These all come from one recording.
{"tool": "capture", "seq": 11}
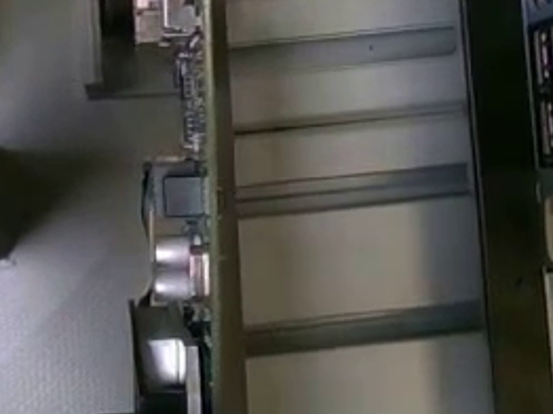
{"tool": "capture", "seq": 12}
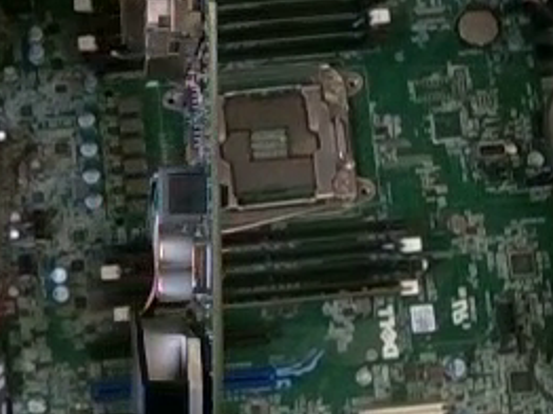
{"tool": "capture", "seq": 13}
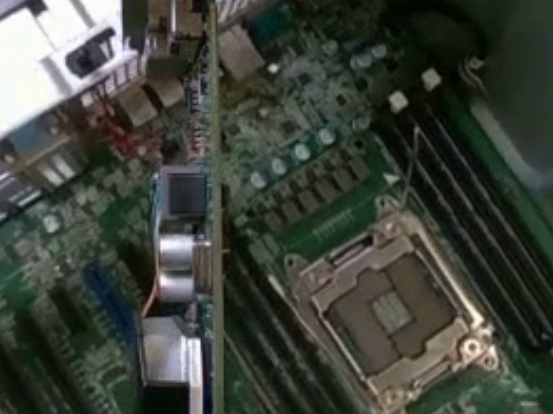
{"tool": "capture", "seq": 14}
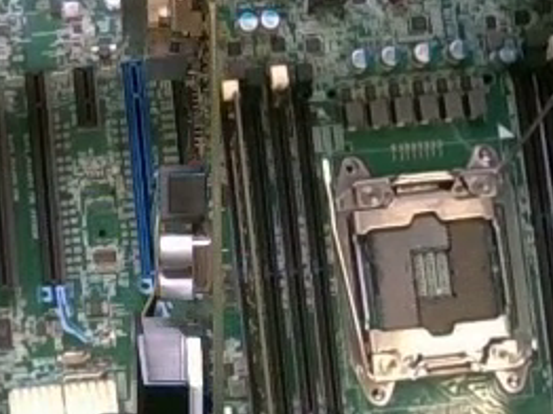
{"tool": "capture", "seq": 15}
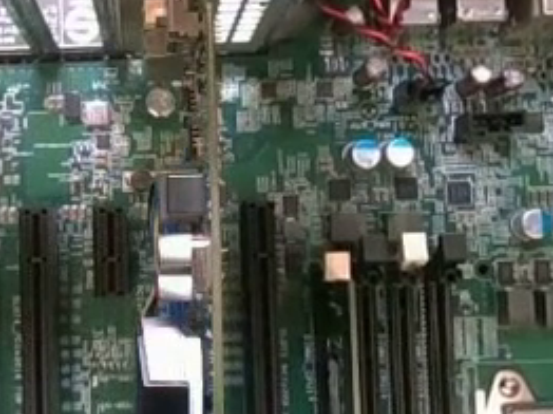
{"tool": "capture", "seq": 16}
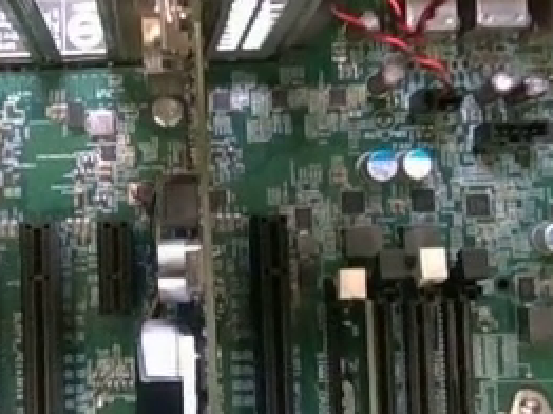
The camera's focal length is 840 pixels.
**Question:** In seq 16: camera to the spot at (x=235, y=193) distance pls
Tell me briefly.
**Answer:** Roughly 22.6 centimeters.

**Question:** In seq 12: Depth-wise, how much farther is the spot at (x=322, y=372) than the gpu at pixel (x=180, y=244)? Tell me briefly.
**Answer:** Looks like 26.5 centimeters.

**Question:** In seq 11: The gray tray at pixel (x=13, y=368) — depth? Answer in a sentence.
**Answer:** The depth is 22.3 centimeters.

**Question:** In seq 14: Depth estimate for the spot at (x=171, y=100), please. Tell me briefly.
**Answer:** Roughly 34.7 centimeters from the viewpoint.

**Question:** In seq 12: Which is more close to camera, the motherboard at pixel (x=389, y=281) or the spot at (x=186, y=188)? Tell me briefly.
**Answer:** The spot at (x=186, y=188), I think.

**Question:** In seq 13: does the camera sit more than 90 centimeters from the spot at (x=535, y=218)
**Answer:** nope

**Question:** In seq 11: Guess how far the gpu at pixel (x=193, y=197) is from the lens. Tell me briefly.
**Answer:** 15.5 centimeters, roughly.

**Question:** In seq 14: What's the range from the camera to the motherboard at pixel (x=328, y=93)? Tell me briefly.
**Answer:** Estimated at 36.0 centimeters.

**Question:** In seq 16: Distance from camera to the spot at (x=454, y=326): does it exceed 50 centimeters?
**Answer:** nope

